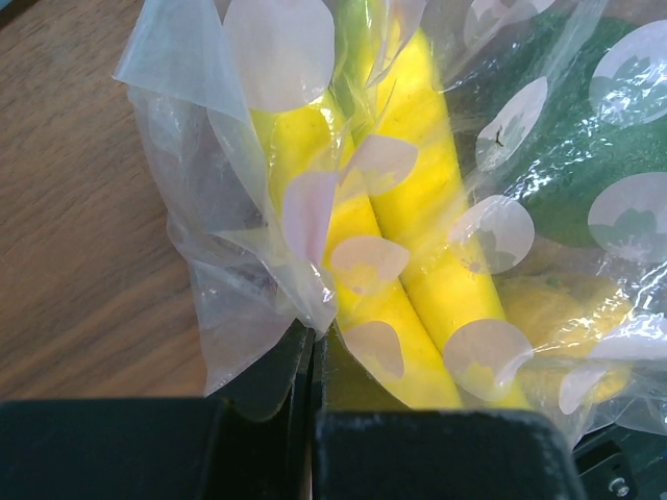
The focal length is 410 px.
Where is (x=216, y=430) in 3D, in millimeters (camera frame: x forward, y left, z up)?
(37, 11, -16)

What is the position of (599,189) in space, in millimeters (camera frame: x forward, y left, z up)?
(168, -108, 27)

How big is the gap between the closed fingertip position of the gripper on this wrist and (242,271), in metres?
0.037

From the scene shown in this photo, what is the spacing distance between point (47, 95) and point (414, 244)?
138 millimetres

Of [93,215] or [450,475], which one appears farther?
[93,215]

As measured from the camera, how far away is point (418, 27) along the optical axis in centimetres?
14.4

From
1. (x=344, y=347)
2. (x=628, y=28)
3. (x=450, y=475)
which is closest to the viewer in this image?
(x=450, y=475)

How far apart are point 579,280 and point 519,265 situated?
0.026 meters

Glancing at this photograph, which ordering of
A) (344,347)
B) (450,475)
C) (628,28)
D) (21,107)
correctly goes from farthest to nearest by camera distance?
1. (628,28)
2. (21,107)
3. (344,347)
4. (450,475)

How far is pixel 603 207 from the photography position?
168 millimetres

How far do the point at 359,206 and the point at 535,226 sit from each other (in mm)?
79

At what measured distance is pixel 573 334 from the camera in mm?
175

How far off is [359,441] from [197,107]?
13.8 cm

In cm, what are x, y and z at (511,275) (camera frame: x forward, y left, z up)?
(17.7, -7.5, -1.0)

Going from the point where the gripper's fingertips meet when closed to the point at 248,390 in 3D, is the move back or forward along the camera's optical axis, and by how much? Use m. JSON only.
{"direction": "back", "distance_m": 0.068}

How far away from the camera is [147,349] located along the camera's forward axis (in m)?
0.179

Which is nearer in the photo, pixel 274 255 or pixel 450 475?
pixel 450 475

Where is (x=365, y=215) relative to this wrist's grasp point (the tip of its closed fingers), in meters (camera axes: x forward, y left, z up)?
(0.007, -0.018, 0.039)

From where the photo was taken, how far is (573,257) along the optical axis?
0.174 m

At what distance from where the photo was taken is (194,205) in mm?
154

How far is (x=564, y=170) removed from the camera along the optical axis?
167mm

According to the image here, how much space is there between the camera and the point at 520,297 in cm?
17.5

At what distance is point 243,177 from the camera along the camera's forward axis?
0.485 feet

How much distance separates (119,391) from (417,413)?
0.631ft

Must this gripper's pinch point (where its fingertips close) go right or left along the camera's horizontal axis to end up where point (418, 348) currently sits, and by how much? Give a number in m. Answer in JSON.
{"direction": "right", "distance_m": 0.039}

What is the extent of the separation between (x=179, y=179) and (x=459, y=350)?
12.7cm

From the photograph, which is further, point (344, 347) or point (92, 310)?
point (92, 310)
